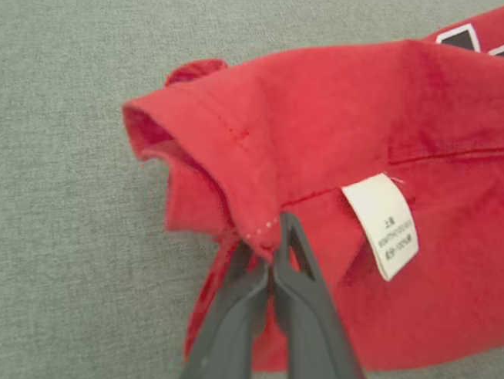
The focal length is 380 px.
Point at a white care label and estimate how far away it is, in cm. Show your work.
Position in the image: (375, 197)
Edge pixels: (366, 179), (405, 263)
Apparent size = √((405 − 366)² + (263 − 179)²) = 93 px
Physical size ≈ 3.0 cm
Depth = focal length × physical size / apparent size = 380 × 3.0 / 93 = 12.3 cm
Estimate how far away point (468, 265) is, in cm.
14.3
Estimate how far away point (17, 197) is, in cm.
13.8
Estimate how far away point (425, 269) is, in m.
0.142
